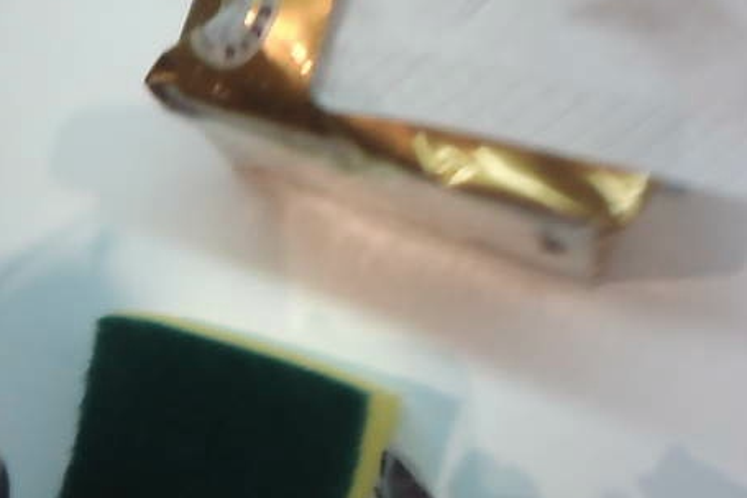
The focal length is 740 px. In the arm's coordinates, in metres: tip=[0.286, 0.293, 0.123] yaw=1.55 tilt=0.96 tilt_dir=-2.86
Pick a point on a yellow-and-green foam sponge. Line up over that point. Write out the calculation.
Yellow-and-green foam sponge: pixel (217, 451)
Going straight down, the gripper lands at: (345, 454)
Error right in the image ≈ -0.028 m
Error up in the image ≈ -0.001 m
Image right, in the arm's axes = (cos(yaw), sin(yaw)) = (cos(1.55), sin(1.55)) = (0.021, 1.000)
Image up, in the arm's axes = (-sin(yaw), cos(yaw)) = (-1.000, 0.021)
Move = error right × image right + error up × image up = -0.028 × (0.021, 1.000) + (-0.001) × (-1.000, 0.021) = (0.000, -0.028) m
New position = tip + move = (0.286, 0.293) + (0.000, -0.028) = (0.286, 0.265) m
Length of the move = √(0.000² + (-0.028)²) = 0.028 m
Already lined up (within 0.02 m)? 0.028 ≥ 0.02, so no
